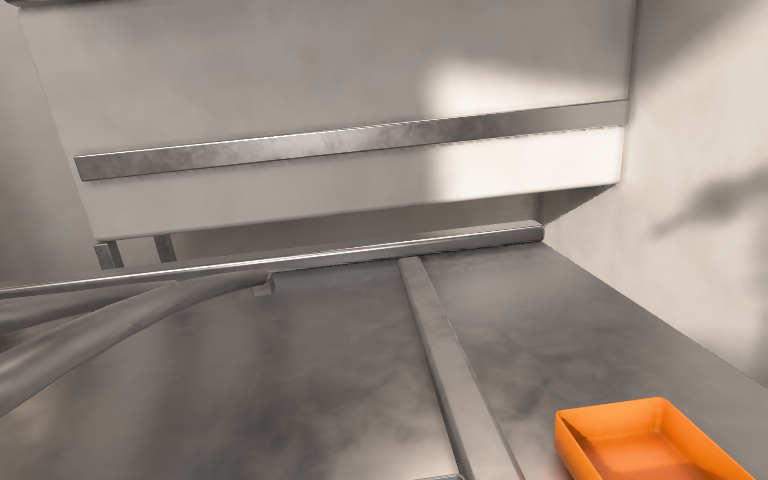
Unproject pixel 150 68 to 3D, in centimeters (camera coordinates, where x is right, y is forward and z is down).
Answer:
(-83.5, 138.8, -61.4)

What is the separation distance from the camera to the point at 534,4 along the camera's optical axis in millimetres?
1423

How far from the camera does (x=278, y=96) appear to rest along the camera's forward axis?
4.754 feet

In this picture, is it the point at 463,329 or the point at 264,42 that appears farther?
the point at 264,42

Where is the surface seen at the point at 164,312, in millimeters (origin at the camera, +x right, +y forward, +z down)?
(-244, 430, 80)

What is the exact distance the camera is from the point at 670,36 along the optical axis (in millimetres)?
1314

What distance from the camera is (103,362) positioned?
721 mm

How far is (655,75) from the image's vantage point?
1398mm

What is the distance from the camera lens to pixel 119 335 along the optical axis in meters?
0.35

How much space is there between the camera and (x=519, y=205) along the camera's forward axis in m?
2.44

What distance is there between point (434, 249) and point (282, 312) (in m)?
0.45

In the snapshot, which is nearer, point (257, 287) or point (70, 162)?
point (257, 287)

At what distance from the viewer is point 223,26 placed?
1.37m

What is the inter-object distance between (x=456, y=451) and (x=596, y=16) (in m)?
1.64

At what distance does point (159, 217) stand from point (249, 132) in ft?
1.66

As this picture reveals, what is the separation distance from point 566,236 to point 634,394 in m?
1.78

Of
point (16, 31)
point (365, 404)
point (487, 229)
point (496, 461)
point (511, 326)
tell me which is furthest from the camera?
point (16, 31)

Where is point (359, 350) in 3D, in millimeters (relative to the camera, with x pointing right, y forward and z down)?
(-43, 677, 193)

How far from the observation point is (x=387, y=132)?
1.50 m

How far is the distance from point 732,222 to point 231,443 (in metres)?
1.45

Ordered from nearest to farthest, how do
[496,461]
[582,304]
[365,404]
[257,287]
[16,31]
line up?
[496,461], [365,404], [582,304], [257,287], [16,31]

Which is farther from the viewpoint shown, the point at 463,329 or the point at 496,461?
the point at 463,329

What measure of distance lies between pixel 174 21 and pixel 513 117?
1.28 meters
